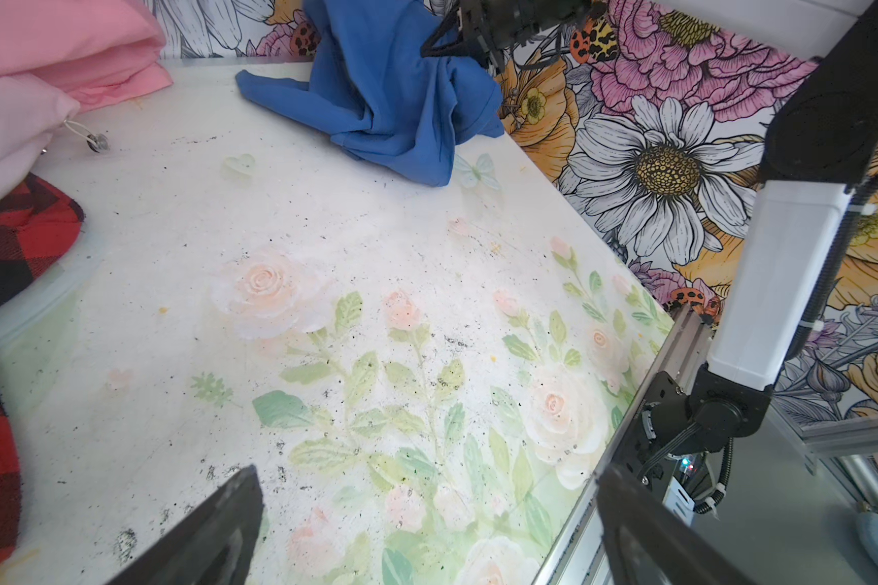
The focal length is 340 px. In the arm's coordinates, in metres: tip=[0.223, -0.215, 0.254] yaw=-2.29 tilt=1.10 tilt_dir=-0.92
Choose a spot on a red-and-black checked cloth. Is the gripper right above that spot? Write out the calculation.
Red-and-black checked cloth: at (29, 231)
Spot straight below the gripper: (321, 525)
Gap right in the picture ~ -0.267 m
Gap up in the picture ~ 0.186 m
Picture right, in the arm's axes = (cos(yaw), sin(yaw)) = (cos(-2.29), sin(-2.29)) = (-0.659, -0.752)
Picture up, in the arm's axes = (-sin(yaw), cos(yaw)) = (0.752, -0.659)
Move = gap right * picture right + gap up * picture up = -0.267 * (-0.659, -0.752) + 0.186 * (0.752, -0.659) = (0.316, 0.078) m
Goal = tip + move = (0.223, -0.215) + (0.316, 0.078) = (0.539, -0.137) m
Length of the move = sqrt(0.316**2 + 0.078**2) = 0.325 m
Lined up (within 0.02 m)? 0.325 >= 0.02, so no
